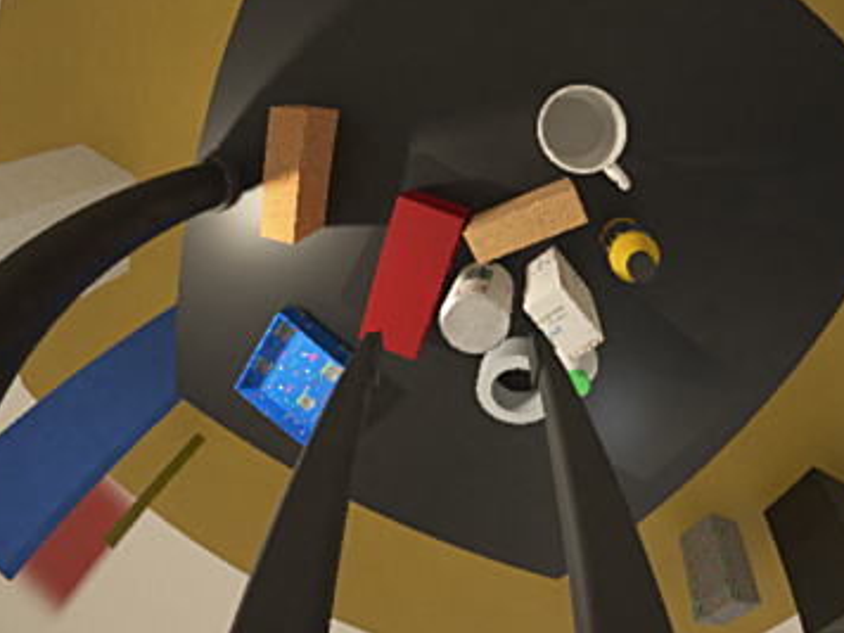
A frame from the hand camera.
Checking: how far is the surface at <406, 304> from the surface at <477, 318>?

11.3 cm

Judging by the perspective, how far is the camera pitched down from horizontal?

59 degrees

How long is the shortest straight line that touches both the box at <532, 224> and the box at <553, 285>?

3.5 cm

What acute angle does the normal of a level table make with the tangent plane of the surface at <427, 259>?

90 degrees

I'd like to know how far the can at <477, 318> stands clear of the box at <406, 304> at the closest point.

1.4 cm

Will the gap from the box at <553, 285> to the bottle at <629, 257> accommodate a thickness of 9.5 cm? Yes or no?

No

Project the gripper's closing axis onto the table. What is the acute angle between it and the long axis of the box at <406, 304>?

72 degrees

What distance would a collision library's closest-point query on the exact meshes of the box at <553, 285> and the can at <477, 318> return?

2.4 cm

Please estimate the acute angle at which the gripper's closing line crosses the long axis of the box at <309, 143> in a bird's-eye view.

78 degrees

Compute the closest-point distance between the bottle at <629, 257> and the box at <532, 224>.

4.1 cm

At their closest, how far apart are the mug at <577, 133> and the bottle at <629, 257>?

4.6 cm

